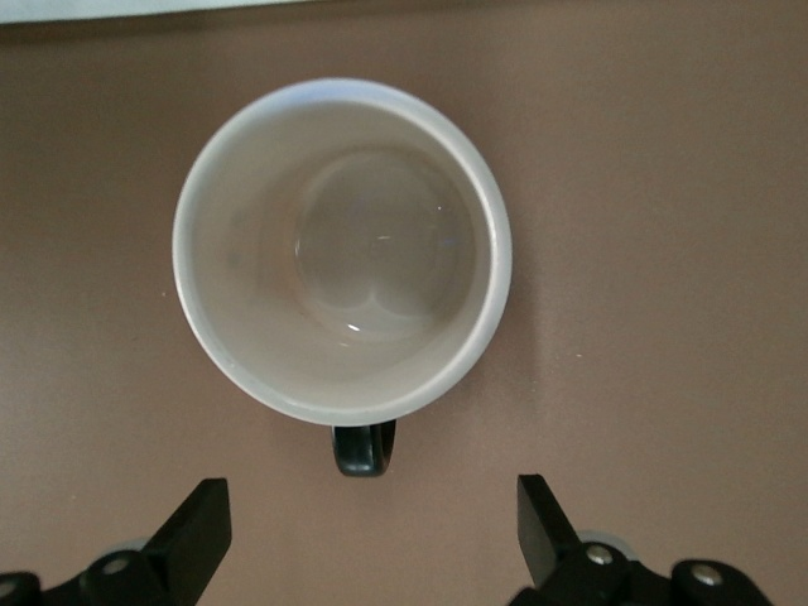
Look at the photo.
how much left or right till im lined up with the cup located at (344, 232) 1.7 centimeters left.
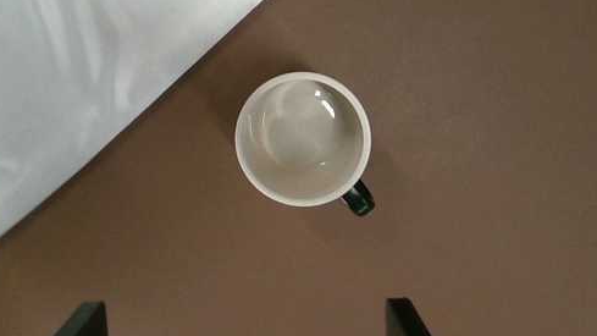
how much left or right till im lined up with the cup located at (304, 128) 3.6 centimeters right.
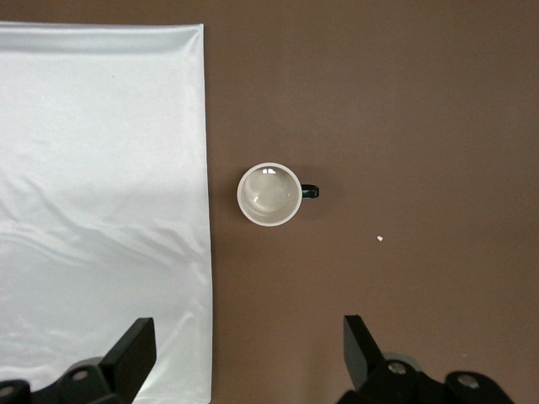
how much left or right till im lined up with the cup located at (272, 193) 1.6 centimeters right.
